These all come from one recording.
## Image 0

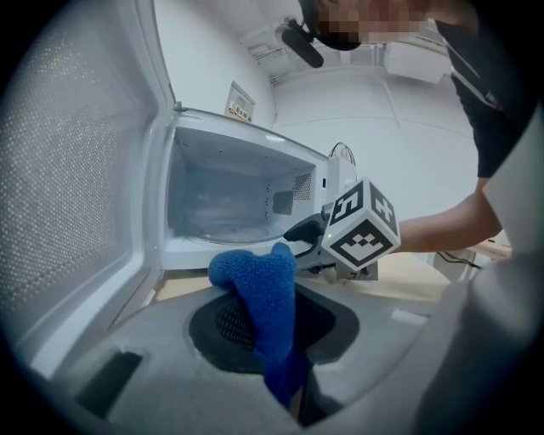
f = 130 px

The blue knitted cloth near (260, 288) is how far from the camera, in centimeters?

6.0 cm.

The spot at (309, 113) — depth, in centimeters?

151.8 cm.

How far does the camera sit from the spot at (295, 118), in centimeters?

161.9 cm.

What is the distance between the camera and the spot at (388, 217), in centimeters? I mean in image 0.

10.9 cm.

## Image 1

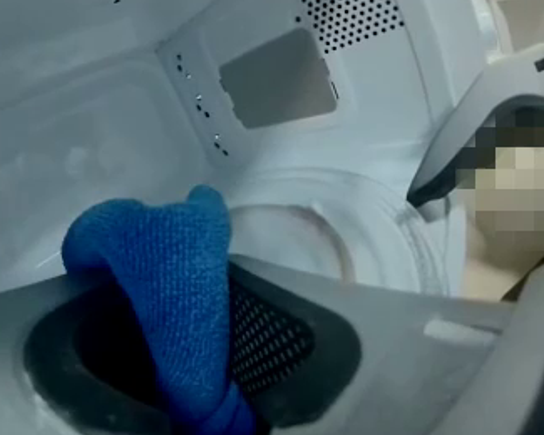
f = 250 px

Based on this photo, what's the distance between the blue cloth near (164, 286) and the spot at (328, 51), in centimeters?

17.7 cm.

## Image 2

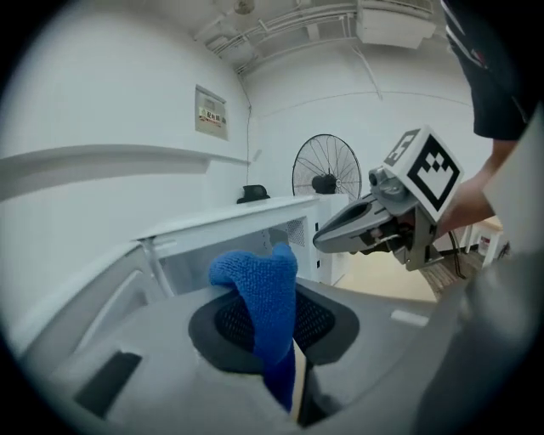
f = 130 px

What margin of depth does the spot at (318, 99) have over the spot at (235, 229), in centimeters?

102.1 cm.

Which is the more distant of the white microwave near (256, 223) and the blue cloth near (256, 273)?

The white microwave.

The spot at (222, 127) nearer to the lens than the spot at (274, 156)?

Yes.

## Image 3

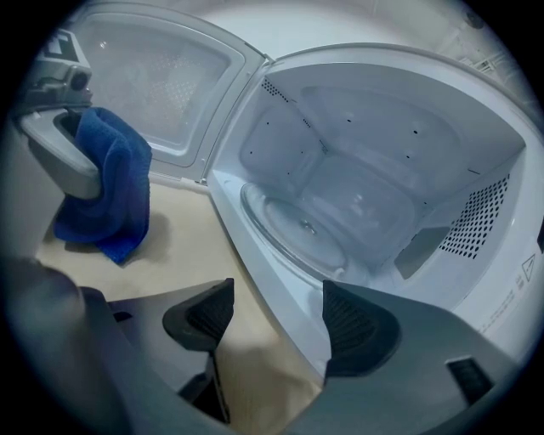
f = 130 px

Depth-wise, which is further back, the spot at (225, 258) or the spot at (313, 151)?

The spot at (313, 151).

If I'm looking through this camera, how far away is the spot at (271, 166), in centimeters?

27.9 cm.

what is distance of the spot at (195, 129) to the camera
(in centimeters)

15.5 cm.

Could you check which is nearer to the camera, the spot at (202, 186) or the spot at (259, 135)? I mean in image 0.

The spot at (259, 135).

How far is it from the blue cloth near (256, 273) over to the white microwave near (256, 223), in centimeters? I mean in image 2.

15.7 cm.

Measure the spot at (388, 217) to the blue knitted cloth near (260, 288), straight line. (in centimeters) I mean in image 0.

14.4 cm.

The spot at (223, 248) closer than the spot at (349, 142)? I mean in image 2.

Yes.

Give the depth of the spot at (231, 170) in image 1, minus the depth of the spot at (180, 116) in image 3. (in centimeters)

15.8 cm.

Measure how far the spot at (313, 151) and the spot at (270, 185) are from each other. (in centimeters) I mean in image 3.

14.9 cm.

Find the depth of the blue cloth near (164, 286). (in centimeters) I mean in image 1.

6.1 cm.

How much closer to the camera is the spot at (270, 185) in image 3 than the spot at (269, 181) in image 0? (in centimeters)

16.0 cm.

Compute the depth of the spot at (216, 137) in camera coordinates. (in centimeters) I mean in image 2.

114.3 cm.

